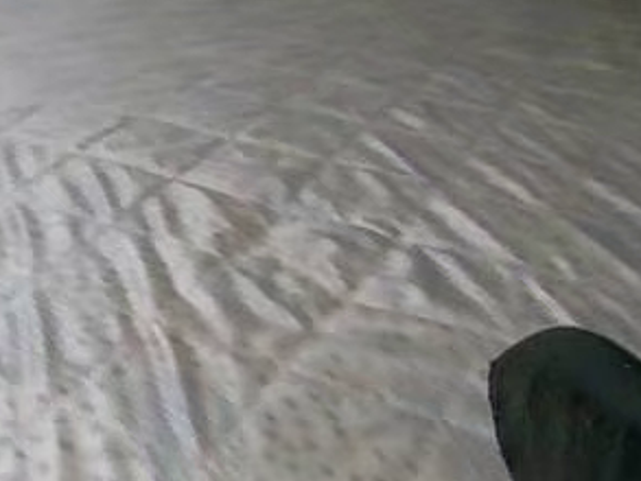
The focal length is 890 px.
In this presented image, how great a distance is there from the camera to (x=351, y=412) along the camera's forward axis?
512 mm

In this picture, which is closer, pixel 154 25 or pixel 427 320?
pixel 427 320

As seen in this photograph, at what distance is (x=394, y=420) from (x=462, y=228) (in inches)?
9.29

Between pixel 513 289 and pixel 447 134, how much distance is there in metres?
0.258

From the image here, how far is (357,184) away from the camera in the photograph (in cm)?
75.8

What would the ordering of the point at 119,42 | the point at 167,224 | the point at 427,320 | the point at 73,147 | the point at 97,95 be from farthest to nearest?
the point at 119,42
the point at 97,95
the point at 73,147
the point at 167,224
the point at 427,320

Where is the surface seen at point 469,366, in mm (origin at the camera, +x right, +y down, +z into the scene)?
(88, 77, 560)

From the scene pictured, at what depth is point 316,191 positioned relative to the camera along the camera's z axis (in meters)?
0.741

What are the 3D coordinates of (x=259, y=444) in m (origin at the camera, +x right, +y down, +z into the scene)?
(-0.033, 0.111, 0.481)

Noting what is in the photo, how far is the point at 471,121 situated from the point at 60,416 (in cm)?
53.9

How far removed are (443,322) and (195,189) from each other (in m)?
0.240

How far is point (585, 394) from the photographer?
3.56 inches

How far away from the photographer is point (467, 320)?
602 mm

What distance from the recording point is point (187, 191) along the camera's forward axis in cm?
72.3

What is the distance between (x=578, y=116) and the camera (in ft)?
3.027

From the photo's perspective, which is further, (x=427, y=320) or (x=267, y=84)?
(x=267, y=84)

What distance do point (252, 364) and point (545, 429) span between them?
17.77 inches

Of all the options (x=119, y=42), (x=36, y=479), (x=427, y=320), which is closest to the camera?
(x=36, y=479)

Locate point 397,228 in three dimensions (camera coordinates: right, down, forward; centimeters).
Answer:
(5.6, -0.8, 70.1)

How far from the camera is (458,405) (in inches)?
20.78

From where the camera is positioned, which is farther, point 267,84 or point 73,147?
point 267,84

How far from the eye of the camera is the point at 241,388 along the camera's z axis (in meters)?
0.521

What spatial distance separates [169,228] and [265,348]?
0.528 feet
